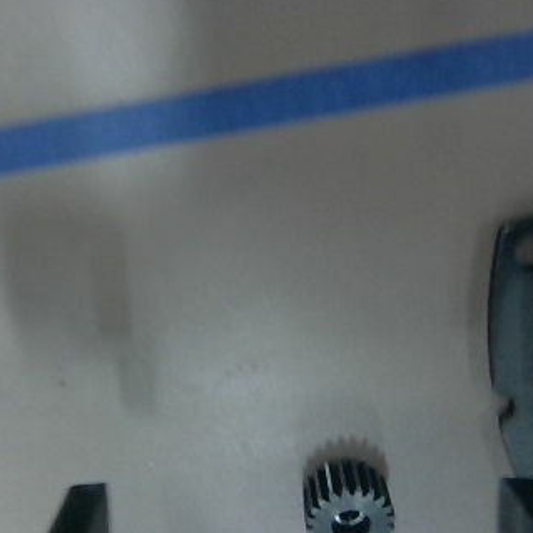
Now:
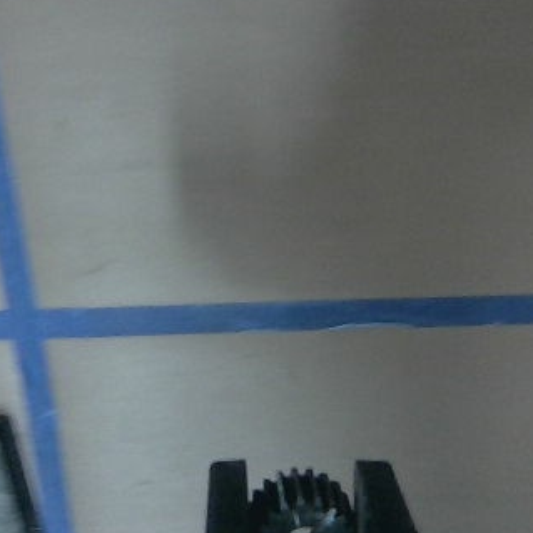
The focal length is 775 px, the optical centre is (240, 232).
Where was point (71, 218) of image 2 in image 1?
out of view
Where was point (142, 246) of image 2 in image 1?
out of view
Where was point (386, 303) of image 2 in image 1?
out of view
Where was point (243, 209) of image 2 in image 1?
out of view
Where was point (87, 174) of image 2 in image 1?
out of view
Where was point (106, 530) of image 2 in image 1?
out of view
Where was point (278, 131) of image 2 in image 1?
out of view
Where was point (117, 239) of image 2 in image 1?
out of view
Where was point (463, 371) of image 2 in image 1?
out of view
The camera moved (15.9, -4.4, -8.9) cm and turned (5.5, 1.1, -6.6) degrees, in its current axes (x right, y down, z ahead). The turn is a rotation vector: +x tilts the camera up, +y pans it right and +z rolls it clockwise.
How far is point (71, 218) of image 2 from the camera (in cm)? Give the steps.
In image 1: out of view, so can't triangulate
Estimated depth: about 23.4 cm
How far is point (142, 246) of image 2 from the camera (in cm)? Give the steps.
In image 1: out of view, so can't triangulate
Estimated depth: about 23.6 cm
